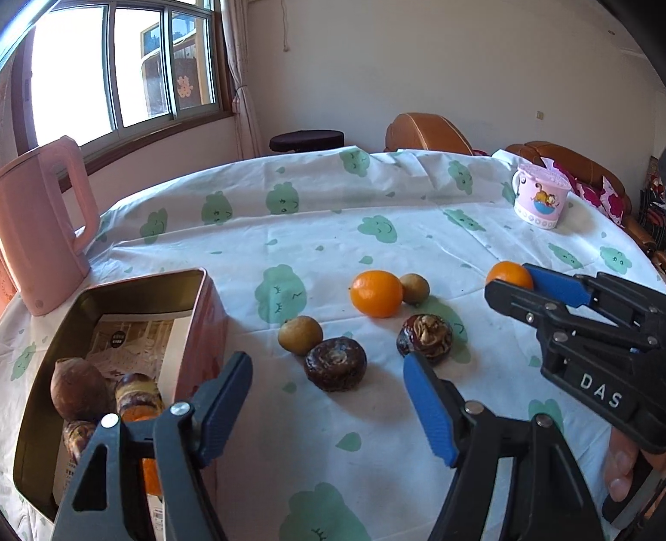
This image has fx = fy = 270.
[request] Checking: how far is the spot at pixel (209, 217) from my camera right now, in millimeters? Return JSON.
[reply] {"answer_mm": 322}
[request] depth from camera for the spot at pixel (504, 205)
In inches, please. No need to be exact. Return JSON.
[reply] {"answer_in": 15}
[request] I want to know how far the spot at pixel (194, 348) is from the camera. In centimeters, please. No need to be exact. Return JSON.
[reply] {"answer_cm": 13}
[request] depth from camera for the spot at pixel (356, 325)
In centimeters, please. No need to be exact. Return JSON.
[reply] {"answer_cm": 19}
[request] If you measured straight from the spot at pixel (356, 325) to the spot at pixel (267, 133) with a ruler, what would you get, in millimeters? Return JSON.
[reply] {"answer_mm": 2494}
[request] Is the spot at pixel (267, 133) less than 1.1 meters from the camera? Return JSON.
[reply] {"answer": false}
